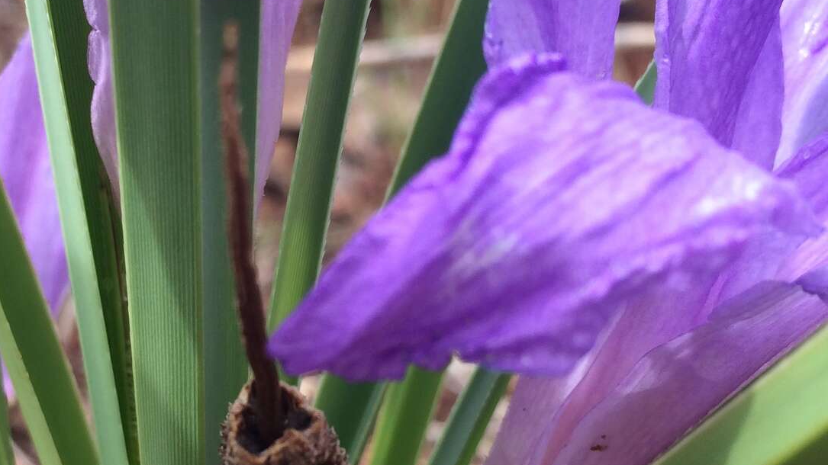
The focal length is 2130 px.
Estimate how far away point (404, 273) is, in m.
0.16
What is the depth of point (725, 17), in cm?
18.7
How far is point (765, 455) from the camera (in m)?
0.17
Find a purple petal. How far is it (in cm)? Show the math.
Location: (28, 168)
Edge pixels: (22, 40), (56, 311)
Size in the image = sqrt((56 - 22)**2 + (311 - 40)**2) = 273 px
Physical size ~ 3.1 cm
Distance = focal length * physical size / size in the image = 2130 * 3.1 / 273 = 24.2 cm
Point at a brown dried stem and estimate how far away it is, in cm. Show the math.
Location: (244, 247)
Edge pixels: (225, 28), (269, 440)
Size in the image = sqrt((269 - 225)**2 + (440 - 28)**2) = 414 px
Physical size ~ 3.2 cm
Distance = focal length * physical size / size in the image = 2130 * 3.2 / 414 = 16.5 cm
